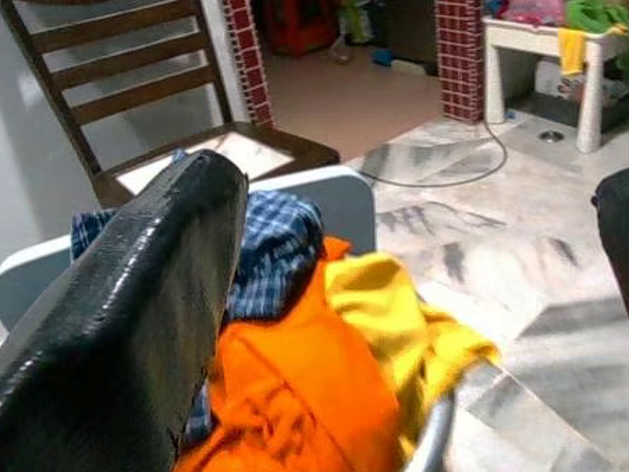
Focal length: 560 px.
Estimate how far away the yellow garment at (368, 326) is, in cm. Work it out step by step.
Real size ≈ 12.2 cm
Endpoints: (325, 287), (443, 394)
Size in pixels = √((443 - 325)² + (394 - 287)²) = 159 px
Depth = focal length × real size / size in pixels = 560 × 12.2 / 159 = 43.0 cm
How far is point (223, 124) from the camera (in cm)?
133.0
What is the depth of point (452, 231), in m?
1.507
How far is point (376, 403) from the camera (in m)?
0.393
